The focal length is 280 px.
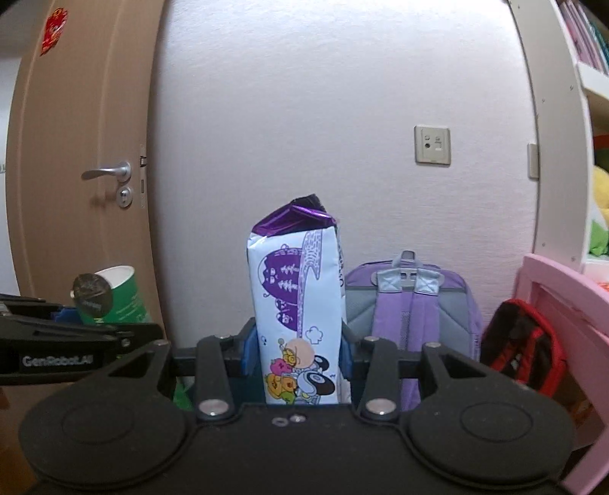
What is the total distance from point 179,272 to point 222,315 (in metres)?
0.185

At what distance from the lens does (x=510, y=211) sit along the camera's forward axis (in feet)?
1.731

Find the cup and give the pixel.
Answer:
(113, 297)

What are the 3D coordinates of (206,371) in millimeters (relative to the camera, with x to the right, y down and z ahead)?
(-27, 32, 72)

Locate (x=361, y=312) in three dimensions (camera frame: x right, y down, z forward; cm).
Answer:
(12.0, 10.8, 56.0)

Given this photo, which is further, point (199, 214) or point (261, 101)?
point (199, 214)

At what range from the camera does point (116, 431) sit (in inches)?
1.60

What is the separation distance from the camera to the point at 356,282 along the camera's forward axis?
1.908 ft

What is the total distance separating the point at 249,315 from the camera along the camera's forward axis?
2.533 ft

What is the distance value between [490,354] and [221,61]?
3.294ft

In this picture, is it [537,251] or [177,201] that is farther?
[177,201]

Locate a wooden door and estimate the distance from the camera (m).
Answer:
(76, 160), 0.581 m

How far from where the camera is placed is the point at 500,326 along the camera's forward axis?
0.518 metres

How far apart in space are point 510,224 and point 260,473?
0.715 m

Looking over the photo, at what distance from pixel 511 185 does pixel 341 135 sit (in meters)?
0.421

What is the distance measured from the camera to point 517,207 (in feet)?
1.704

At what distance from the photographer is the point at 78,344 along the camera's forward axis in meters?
0.085

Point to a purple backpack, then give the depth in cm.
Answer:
(414,304), 52.6 cm

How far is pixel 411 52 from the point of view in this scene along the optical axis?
19.55 inches
